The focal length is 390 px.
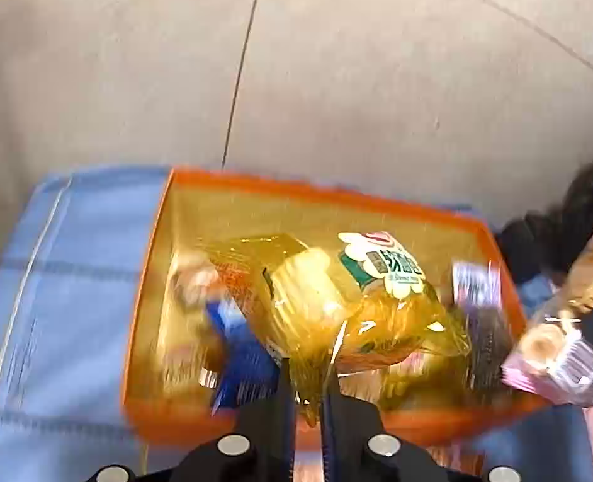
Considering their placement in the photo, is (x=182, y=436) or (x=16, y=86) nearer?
(x=182, y=436)

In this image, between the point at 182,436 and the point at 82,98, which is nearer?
the point at 182,436

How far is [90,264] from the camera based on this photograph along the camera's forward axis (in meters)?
0.36

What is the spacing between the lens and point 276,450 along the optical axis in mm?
78

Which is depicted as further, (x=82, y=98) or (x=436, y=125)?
(x=436, y=125)

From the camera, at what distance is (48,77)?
0.34 metres

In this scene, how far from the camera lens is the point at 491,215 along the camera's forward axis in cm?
53.2

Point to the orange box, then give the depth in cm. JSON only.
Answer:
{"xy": [185, 421], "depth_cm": 19.4}

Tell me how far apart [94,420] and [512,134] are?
552 millimetres

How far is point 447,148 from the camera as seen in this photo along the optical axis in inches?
17.56

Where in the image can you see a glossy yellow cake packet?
(349, 301)

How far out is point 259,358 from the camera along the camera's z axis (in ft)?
0.82

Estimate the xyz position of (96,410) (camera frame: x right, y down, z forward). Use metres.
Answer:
(-0.172, 0.139, 0.273)

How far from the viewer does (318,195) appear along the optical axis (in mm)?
358

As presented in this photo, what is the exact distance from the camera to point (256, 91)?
38.7 centimetres

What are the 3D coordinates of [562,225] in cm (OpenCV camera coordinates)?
(35.4, -2.8, 42.8)

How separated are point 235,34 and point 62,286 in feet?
0.99

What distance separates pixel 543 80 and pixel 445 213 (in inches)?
8.54

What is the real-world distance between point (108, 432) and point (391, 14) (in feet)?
1.49
